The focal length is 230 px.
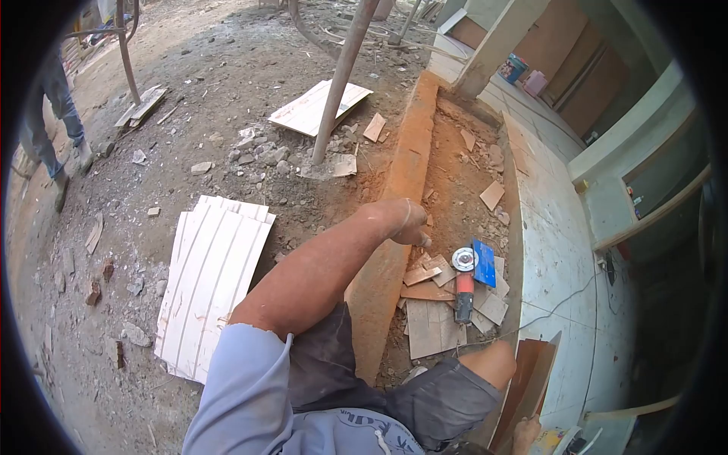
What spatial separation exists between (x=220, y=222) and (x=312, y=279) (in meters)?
0.505

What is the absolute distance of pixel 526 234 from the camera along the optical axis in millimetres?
892

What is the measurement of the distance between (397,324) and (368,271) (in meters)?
0.225

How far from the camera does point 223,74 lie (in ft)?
3.269

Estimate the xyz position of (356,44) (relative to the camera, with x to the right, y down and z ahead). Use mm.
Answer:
(-17, -455, 428)

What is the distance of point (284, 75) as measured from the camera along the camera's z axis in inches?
44.14

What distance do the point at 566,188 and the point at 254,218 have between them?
81.62 inches

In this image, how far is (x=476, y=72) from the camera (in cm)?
111.0

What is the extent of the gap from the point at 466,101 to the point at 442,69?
60.2 cm

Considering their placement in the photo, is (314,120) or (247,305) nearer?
(247,305)

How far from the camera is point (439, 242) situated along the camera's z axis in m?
0.877

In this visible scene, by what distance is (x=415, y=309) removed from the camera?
29.09 inches

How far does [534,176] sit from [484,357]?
1240 mm

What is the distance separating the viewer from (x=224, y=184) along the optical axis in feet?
2.446

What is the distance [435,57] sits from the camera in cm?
158.6

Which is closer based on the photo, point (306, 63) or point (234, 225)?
point (234, 225)

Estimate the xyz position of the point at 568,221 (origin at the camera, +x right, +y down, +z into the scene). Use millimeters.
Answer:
(1365, -77, 1108)

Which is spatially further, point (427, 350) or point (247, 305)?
point (427, 350)

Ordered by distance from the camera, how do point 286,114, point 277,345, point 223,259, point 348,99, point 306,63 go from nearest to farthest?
point 277,345, point 223,259, point 286,114, point 348,99, point 306,63

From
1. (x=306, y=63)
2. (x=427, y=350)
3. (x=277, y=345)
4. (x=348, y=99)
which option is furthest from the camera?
(x=306, y=63)

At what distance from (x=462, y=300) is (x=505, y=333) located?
0.315m

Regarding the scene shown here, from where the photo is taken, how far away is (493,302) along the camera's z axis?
80.6 centimetres

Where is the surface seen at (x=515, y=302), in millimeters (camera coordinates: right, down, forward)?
(616, 284, 774)
